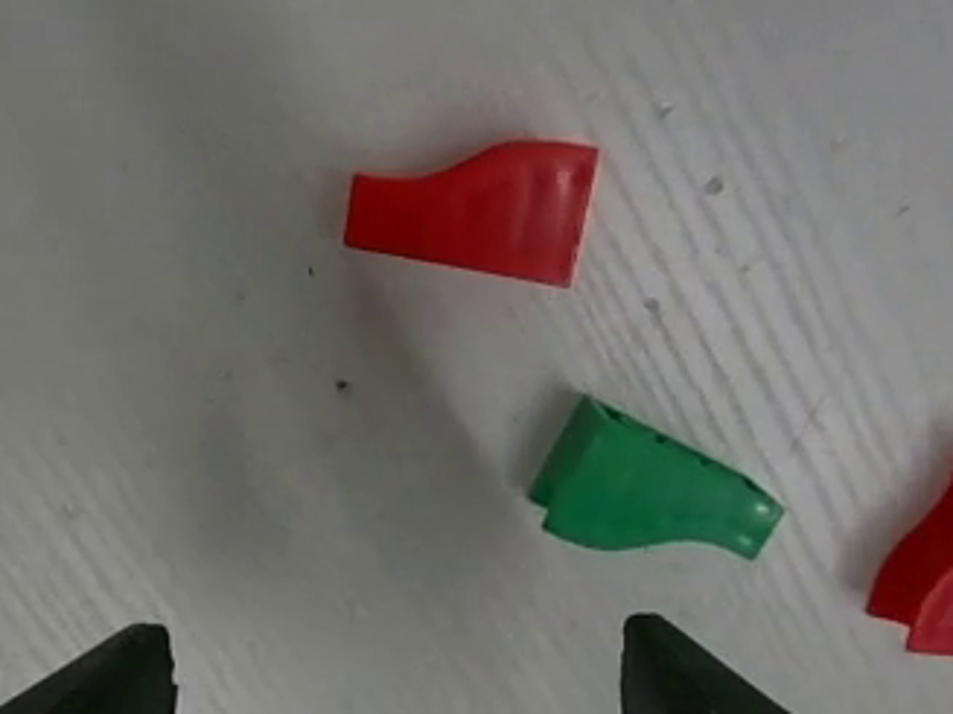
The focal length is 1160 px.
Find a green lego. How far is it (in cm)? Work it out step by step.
Position in the image: (616, 488)
Opposite edges: (551, 455), (754, 557)
Apparent size = √((754 - 551)² + (557 - 455)²) = 227 px
Actual size ≈ 3.4 cm
Depth = focal length · actual size / apparent size = 1160 · 3.4 / 227 = 17.4 cm
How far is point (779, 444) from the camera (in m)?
0.18
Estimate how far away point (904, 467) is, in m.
0.19
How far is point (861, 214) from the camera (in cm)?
17.3
